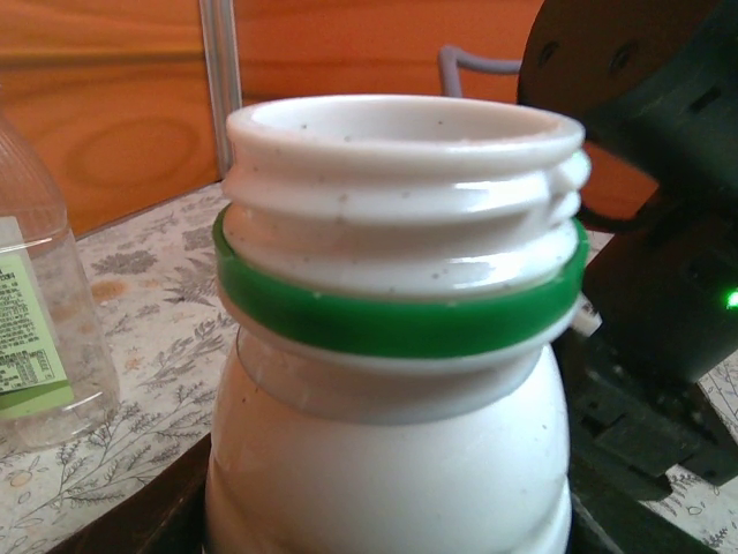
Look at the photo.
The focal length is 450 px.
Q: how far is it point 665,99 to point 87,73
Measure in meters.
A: 0.614
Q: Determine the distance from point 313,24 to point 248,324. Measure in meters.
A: 0.672
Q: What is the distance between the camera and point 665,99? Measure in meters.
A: 0.094
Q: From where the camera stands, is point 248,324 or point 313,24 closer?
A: point 248,324
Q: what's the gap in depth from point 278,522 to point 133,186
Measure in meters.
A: 0.553
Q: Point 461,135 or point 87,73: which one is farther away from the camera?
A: point 87,73
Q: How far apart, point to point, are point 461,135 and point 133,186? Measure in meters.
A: 0.642
